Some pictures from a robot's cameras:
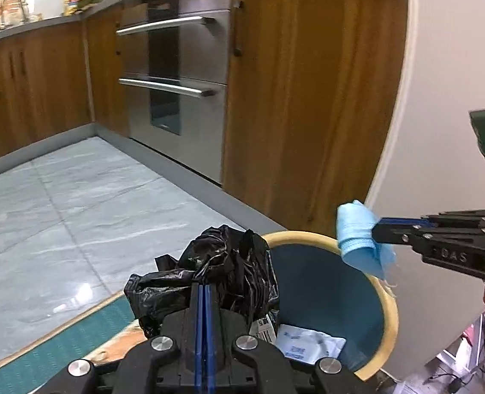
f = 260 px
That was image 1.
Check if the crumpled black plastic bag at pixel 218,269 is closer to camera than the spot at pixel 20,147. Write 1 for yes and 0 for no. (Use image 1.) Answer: 1
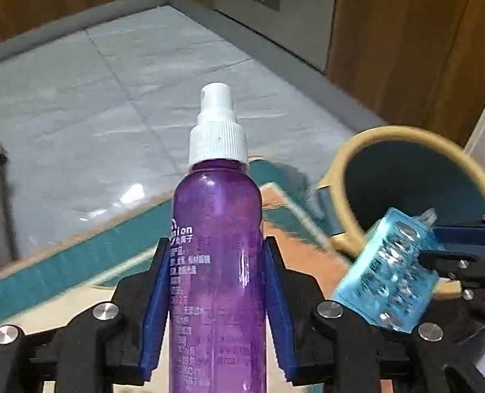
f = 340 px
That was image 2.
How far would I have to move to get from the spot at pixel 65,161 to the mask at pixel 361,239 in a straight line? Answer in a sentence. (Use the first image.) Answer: The real-world distance between the spot at pixel 65,161 and the mask at pixel 361,239 is approximately 137.0 centimetres.
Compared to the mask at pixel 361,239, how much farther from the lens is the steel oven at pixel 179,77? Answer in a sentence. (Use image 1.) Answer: The steel oven at pixel 179,77 is more remote from the camera than the mask at pixel 361,239 by 53.0 centimetres.
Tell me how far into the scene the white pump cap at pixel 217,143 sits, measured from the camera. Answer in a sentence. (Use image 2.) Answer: The range from the camera to the white pump cap at pixel 217,143 is 11.6 centimetres.
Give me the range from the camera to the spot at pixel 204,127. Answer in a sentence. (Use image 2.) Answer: The distance from the camera to the spot at pixel 204,127 is 12.0 centimetres.
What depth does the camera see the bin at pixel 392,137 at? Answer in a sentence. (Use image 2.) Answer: The z-distance from the camera to the bin at pixel 392,137 is 44.3 centimetres.
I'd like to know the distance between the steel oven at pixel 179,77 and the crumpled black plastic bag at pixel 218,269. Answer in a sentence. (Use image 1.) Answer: The steel oven at pixel 179,77 and the crumpled black plastic bag at pixel 218,269 are 77.4 centimetres apart.
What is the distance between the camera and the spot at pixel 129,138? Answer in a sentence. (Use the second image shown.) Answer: Seen from the camera, the spot at pixel 129,138 lies at a depth of 81.4 centimetres.
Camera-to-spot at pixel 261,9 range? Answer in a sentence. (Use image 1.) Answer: Seen from the camera, the spot at pixel 261,9 lies at a depth of 48.9 centimetres.
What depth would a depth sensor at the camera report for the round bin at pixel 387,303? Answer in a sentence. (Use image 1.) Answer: The distance from the camera to the round bin at pixel 387,303 is 31.8 centimetres.
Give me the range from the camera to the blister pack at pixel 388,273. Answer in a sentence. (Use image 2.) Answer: Measured from the camera, the blister pack at pixel 388,273 is 22.2 centimetres away.
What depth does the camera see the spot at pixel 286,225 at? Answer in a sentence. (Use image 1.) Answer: The spot at pixel 286,225 lies at roughly 69.1 centimetres from the camera.
